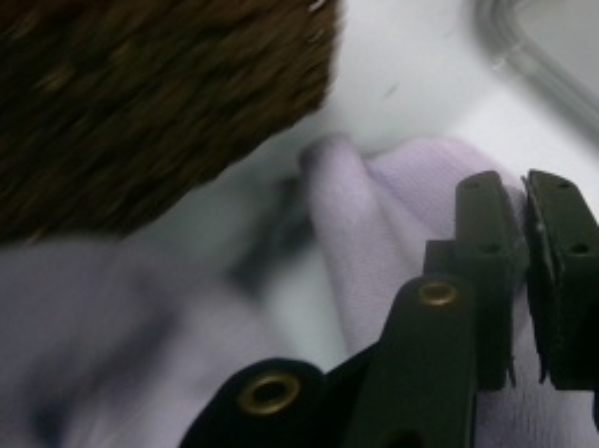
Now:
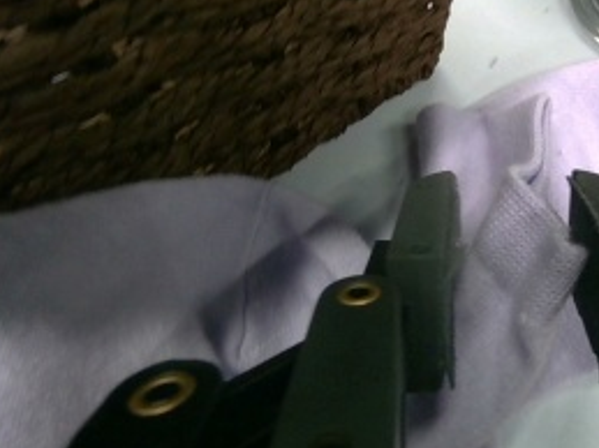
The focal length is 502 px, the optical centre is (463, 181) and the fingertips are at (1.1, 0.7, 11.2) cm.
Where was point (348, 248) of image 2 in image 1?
[228, 311]
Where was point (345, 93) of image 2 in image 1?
[217, 136]
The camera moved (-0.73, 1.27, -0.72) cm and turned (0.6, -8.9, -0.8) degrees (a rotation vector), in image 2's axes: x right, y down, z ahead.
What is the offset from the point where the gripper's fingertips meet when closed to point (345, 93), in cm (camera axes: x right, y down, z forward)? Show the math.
Match in image 1: (217, 136)
Lens distortion: small
Corrected for the turn = (217, 136) rotated by (-0.6, 8.9, 0.8) degrees = (308, 141)
Disparity in y = 141 - 93 = 48 px
Pixels from centre = 141 - 181 = -40 px
Depth = (focal length * move down - pixels from centre * move ahead) / disparity = (502 * 1.27 - (-40) * (-0.72)) / 48 = (637.54 - 28.8) / 48 = 608.74 / 48 = 12.7 cm
Right of the camera = (x - centre x) * depth / focal length = (345 - 463) * 12.7 / 502 = -3.0 cm
Down from the camera = (y - centre y) * depth / focal length = (93 - 181) * 12.7 / 502 = -2.2 cm
From the fingertips = (right, down, depth) - fingertips = (-3.0, -2.2, 12.7) - (1.1, 0.7, 11.2) = (-4.1, -2.9, 1.5) cm
Is that point where the fingertips would close? no
